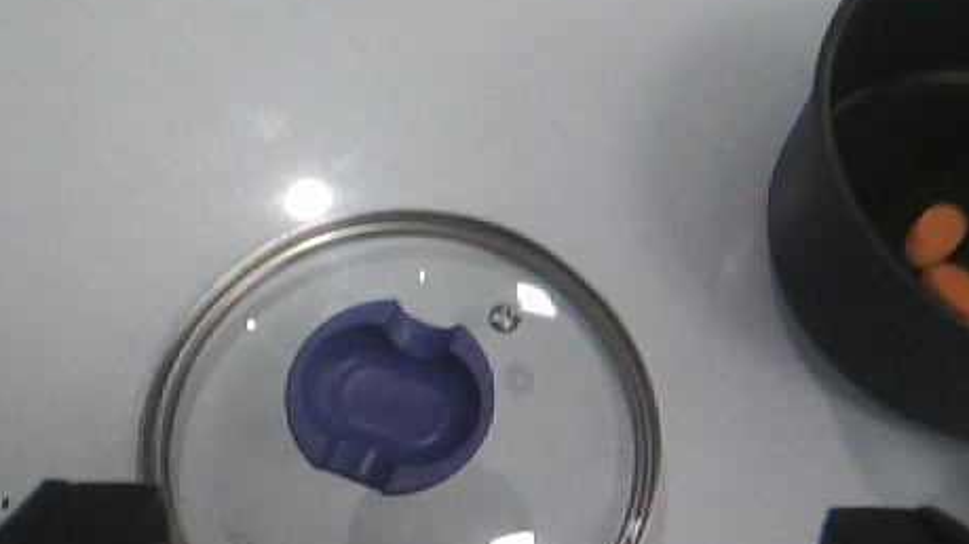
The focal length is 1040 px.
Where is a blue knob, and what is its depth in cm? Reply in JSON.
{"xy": [389, 393], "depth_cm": 30.7}
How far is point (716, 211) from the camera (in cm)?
38.6
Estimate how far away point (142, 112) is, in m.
0.396
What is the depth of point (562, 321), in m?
0.369
